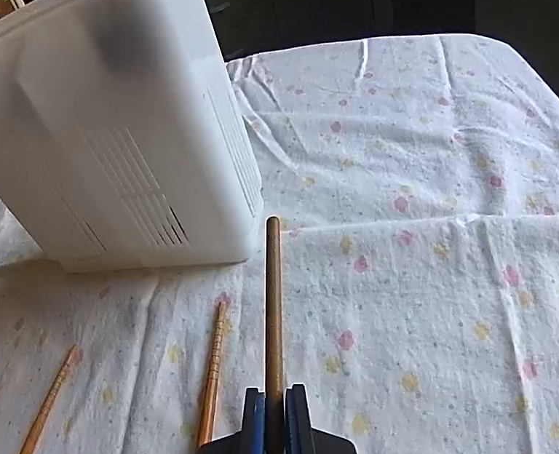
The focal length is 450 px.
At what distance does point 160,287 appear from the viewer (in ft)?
0.78

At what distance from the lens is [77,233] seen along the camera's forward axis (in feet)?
0.77

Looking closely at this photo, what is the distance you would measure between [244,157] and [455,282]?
0.12m

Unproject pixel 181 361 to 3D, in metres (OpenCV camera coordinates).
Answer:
(-0.047, 0.064, 0.204)

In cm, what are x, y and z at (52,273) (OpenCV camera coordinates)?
(-15.3, 2.7, 27.4)

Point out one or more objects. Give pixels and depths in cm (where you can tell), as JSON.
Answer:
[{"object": "darker chopstick", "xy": [272, 311]}, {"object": "round table", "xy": [525, 326], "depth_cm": 17.7}]

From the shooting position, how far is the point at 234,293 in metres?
0.23

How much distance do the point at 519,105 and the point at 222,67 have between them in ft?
0.74

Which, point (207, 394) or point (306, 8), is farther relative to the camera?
point (306, 8)

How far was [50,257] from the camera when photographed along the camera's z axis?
0.844ft

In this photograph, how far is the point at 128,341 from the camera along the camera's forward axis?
0.717 feet

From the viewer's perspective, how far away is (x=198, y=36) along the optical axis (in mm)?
171

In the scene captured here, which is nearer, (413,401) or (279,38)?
(413,401)

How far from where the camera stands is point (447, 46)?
0.38 m

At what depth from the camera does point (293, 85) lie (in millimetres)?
371

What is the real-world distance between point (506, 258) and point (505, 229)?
0.060ft

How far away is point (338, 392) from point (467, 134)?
19.4 cm

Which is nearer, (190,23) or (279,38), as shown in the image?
(190,23)
